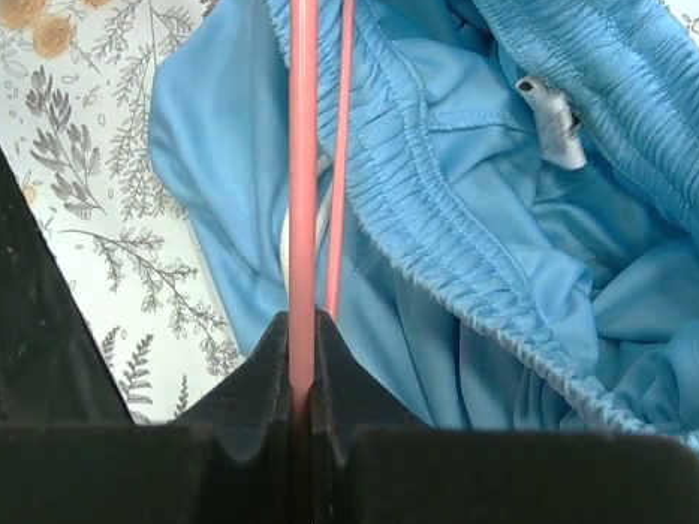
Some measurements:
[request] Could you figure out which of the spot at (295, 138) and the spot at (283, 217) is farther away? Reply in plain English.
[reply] The spot at (283, 217) is deeper.
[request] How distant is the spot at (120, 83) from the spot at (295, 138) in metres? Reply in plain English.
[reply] Straight line: 0.284 metres.
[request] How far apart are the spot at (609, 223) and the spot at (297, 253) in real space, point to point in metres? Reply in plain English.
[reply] About 0.185 metres, straight-line.
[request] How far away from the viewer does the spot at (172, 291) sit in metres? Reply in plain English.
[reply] Depth: 0.297 metres.
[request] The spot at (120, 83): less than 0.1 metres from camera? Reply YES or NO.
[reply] NO
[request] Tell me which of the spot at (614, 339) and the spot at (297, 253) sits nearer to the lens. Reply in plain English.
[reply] It's the spot at (297, 253).
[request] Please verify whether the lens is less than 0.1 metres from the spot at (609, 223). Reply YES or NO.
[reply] NO
